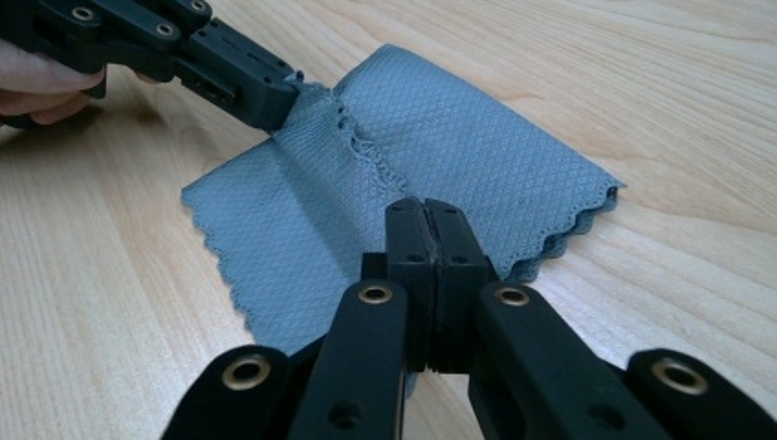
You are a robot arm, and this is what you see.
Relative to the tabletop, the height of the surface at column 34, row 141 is 0.000 meters.
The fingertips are 0.024 meters off the tabletop.
